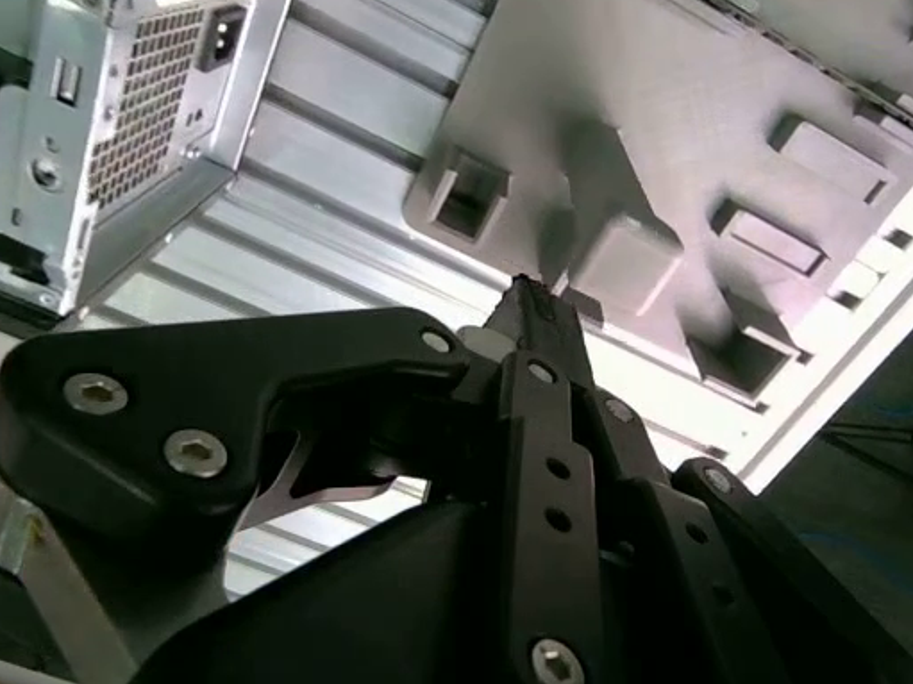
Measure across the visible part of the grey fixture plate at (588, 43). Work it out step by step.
True size: about 21.4 cm
Edges: (498, 8), (896, 203)
Size in the image = sqrt((896 - 498)^2 + (203 - 8)^2) = 443 px
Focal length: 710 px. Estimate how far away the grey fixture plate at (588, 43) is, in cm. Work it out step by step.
Depth = focal length * true size / size in the image = 710 * 21.4 / 443 = 34.3 cm
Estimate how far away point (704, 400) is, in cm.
42.2
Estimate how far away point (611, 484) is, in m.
0.111
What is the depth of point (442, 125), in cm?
33.7
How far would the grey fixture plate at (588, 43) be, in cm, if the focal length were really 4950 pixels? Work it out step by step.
Depth = focal length * true size / size in the image = 4950 * 21.4 / 443 = 239.1 cm
